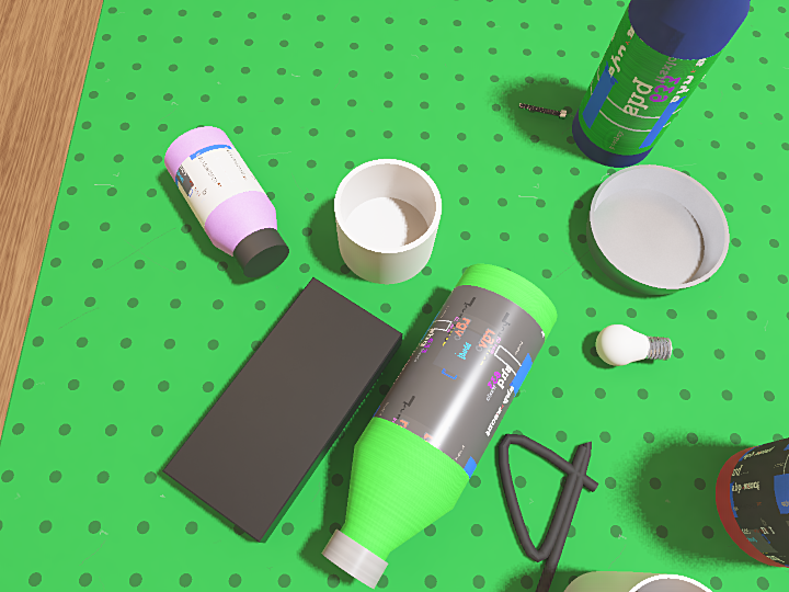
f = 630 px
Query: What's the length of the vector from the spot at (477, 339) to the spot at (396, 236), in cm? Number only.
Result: 10.4
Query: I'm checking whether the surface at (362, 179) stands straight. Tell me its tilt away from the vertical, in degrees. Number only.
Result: 1
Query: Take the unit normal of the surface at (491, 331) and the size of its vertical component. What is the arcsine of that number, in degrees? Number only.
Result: 87
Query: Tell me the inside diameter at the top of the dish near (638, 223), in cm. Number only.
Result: 8.1
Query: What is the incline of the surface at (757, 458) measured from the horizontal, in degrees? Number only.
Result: 90
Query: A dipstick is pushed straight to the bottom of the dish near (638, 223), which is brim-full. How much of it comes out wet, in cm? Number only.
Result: 1.8
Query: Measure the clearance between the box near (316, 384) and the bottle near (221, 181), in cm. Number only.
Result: 2.3
